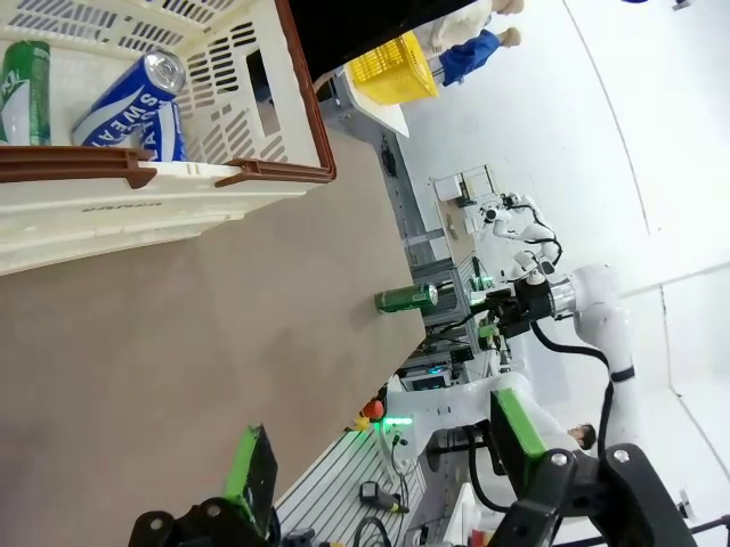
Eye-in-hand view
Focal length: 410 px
The blue can located at (124, 103) — depth, in mm?
Roughly 306 mm from the viewpoint.
Which is the closer of the two, the spot at pixel (376, 349) or the spot at pixel (32, 161)?
The spot at pixel (32, 161) is closer.
Compared with the spot at pixel (418, 258), is the spot at pixel (327, 471) closer to the camera?
Yes.
